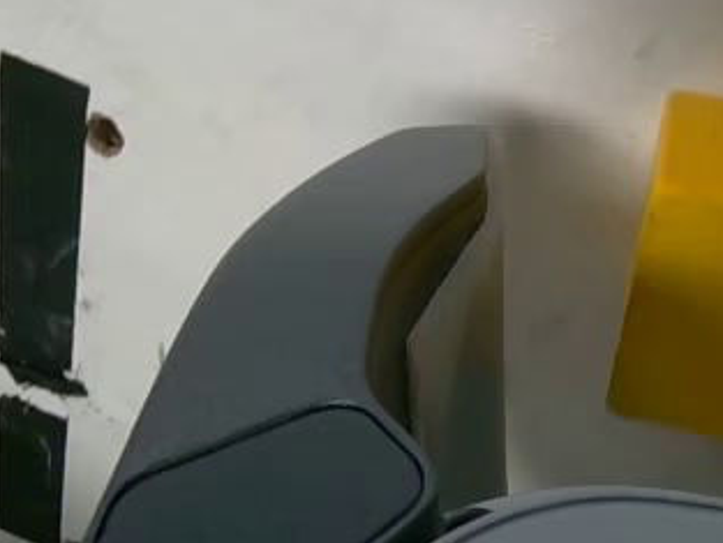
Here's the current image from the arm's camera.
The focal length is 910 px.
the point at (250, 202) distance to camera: 7.4 inches.
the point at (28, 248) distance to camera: 8.4 inches.
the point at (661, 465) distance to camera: 7.3 inches.
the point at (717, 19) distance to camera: 5.4 inches.
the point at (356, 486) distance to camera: 2.8 inches.
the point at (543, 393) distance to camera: 7.4 inches.
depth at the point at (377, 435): 2.9 inches.
